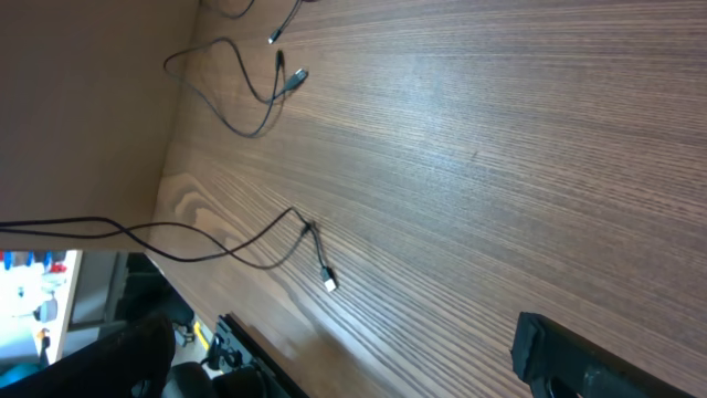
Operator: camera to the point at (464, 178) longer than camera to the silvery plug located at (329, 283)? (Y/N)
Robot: N
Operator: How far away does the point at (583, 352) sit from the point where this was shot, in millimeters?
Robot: Approx. 71 millimeters
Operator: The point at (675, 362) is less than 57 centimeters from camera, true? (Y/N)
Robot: Y
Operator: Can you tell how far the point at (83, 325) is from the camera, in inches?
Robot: Approx. 84.3 inches
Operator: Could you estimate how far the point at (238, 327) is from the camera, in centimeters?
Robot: Approx. 58.4 centimeters
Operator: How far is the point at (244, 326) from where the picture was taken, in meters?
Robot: Approx. 0.583 meters
